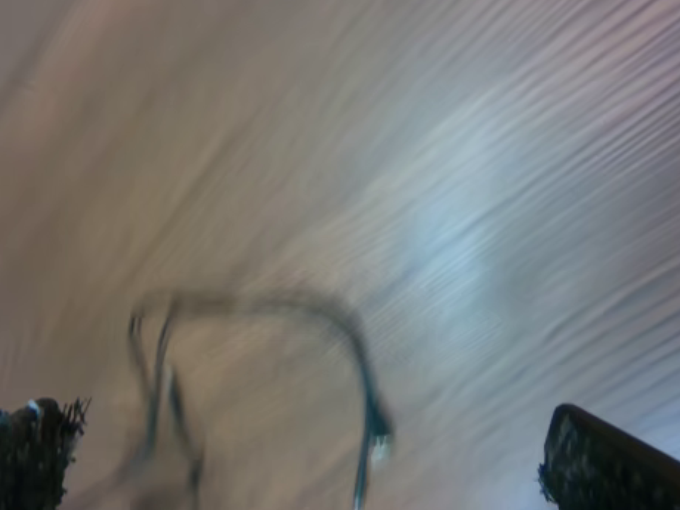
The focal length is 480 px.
- distant one of the point at (x=22, y=64), the point at (x=500, y=278): point at (x=22, y=64)
- more distant of the point at (x=630, y=395) / the point at (x=323, y=368): point at (x=323, y=368)
- range the point at (x=323, y=368) to the point at (x=22, y=64) (m): 0.491
- farther from camera (the point at (x=0, y=167) vs the point at (x=305, y=362)): point at (x=0, y=167)
- camera depth of the point at (x=176, y=221) (m): 0.462
